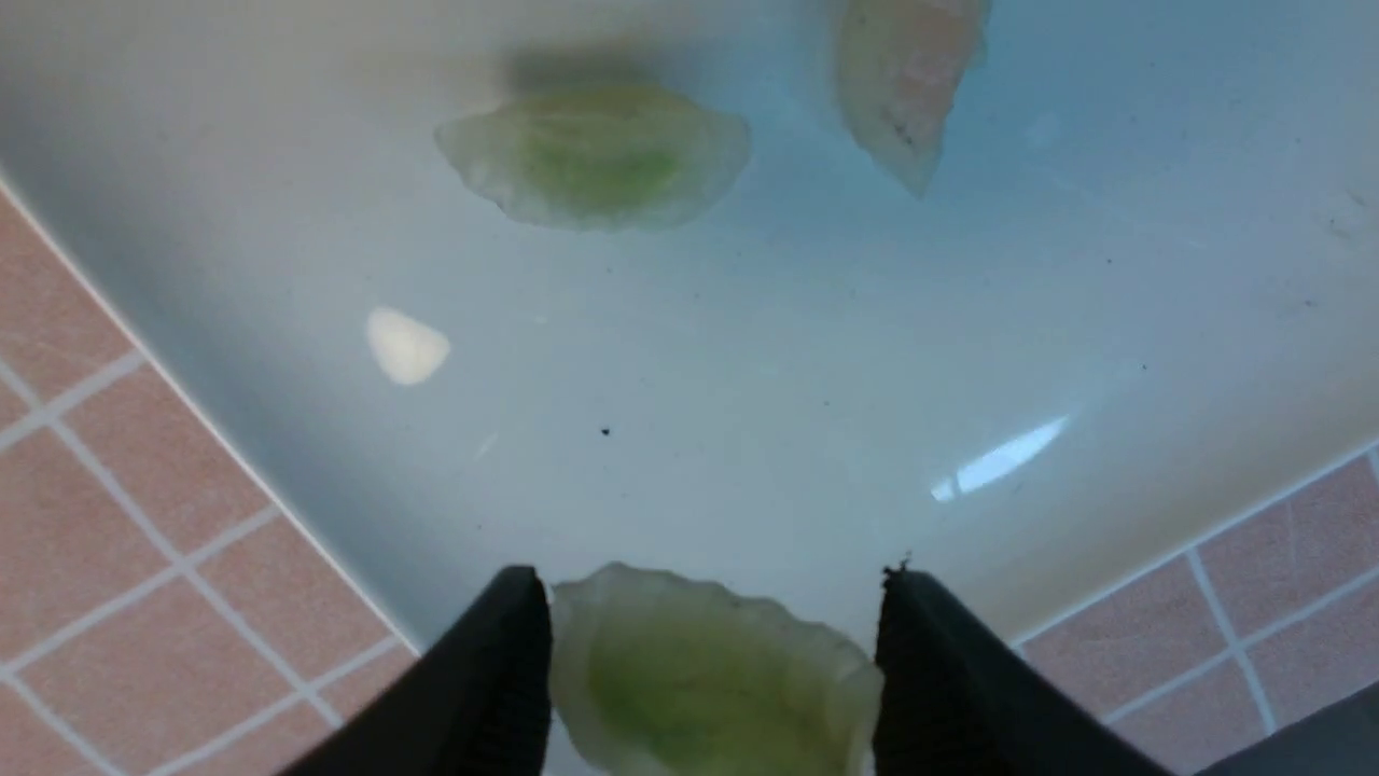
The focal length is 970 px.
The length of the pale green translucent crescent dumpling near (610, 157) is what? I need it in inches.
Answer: 2.1
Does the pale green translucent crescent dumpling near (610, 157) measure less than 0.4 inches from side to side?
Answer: nope
